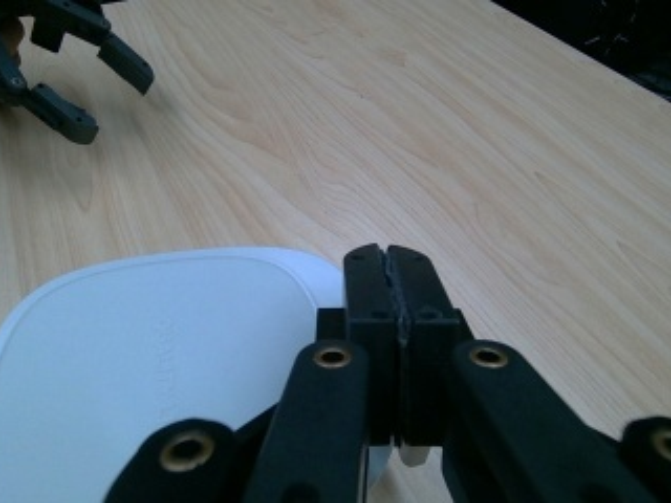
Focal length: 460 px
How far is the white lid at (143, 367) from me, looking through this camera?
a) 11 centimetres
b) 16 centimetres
a) 11 centimetres
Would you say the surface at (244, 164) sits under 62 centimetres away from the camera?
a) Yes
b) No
a) Yes
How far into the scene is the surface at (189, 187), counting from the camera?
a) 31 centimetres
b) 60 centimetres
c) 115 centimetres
a) 31 centimetres
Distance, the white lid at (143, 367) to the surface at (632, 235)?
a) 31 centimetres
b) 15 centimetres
a) 31 centimetres
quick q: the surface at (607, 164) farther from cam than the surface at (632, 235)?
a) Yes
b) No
a) Yes
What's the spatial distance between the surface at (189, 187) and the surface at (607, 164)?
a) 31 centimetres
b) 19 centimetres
a) 31 centimetres
